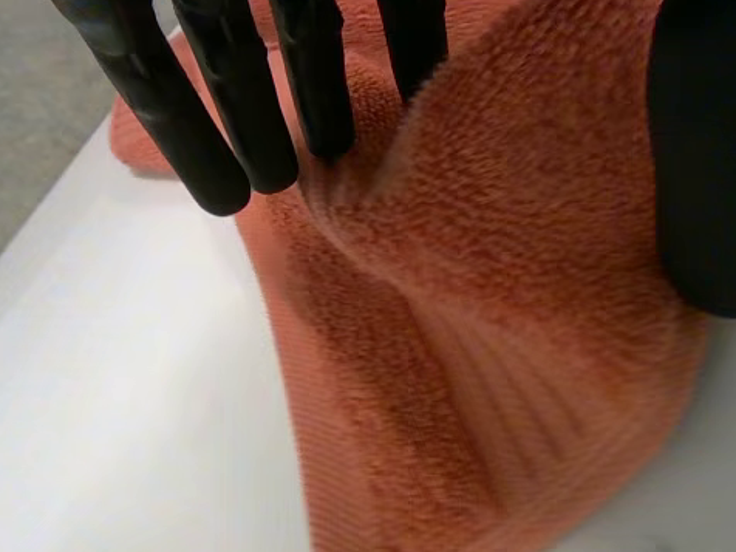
In this image, the depth of pixel (684, 548) is roughly 9 cm.
The vector from pixel (187, 376) to pixel (673, 526) has a length of 17 cm.
Pixel (76, 296) has a depth from the camera of 34 cm.
Pixel (13, 460) and pixel (272, 429) are 18 cm apart.
Of pixel (673, 526) and pixel (187, 376), the one farther from the camera is pixel (187, 376).
Relative to the camera, pixel (31, 195) sits at a depth of 55 cm.
Seen from the camera, pixel (272, 429) lies at a depth of 17 cm.
